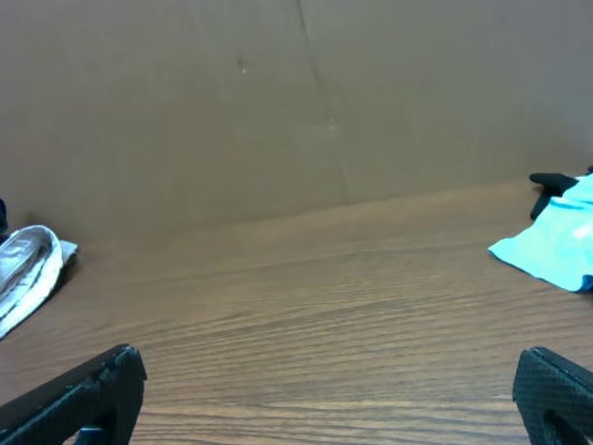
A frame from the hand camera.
viewer distance to the spot at pixel (376, 216): 59 cm
the spot at pixel (534, 397) observed depth: 8 cm
range to the spot at pixel (216, 99): 61 cm
